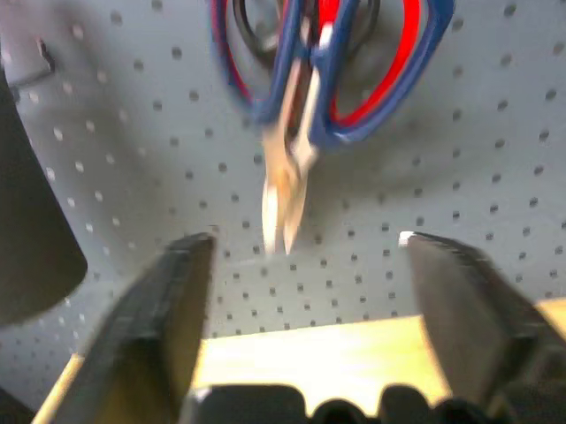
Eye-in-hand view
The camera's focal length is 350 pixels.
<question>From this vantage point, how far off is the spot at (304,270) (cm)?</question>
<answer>31.0cm</answer>
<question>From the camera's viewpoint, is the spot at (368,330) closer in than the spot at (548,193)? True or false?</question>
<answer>false</answer>
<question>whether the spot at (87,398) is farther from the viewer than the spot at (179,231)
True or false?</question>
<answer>false</answer>
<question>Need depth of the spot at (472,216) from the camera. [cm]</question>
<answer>26.4cm</answer>
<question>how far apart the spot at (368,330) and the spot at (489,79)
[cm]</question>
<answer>20.9cm</answer>
